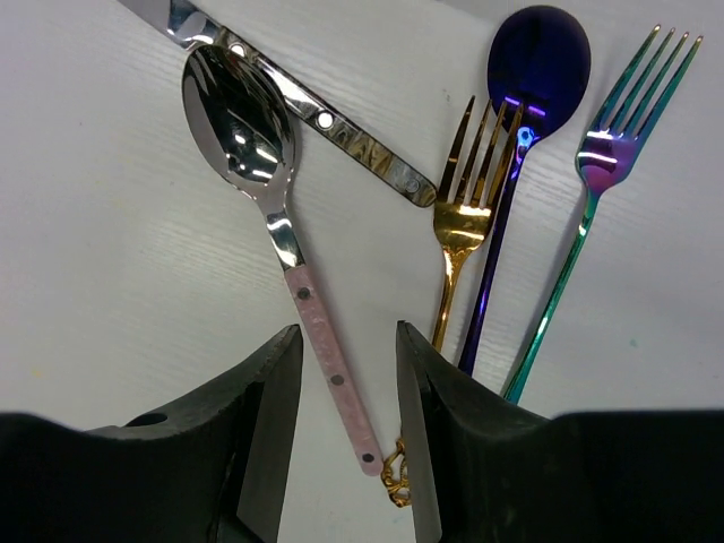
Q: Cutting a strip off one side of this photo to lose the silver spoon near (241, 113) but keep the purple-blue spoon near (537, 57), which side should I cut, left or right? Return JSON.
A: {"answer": "left"}
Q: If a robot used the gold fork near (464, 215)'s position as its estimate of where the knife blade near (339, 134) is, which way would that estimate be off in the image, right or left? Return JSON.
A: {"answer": "right"}
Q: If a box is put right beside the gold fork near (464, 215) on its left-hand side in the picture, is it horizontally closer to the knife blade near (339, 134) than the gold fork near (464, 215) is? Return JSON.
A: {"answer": "yes"}
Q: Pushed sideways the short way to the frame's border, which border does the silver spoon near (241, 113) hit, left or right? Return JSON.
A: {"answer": "left"}
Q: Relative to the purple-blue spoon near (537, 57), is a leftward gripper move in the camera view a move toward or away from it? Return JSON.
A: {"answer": "away from"}
